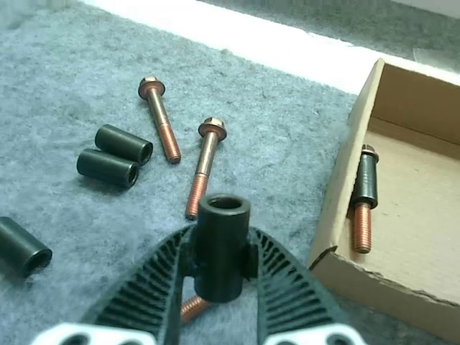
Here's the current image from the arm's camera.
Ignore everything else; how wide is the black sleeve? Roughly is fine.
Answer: 2 cm
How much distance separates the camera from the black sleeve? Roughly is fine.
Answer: 11 cm
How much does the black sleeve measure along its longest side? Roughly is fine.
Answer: 4 cm
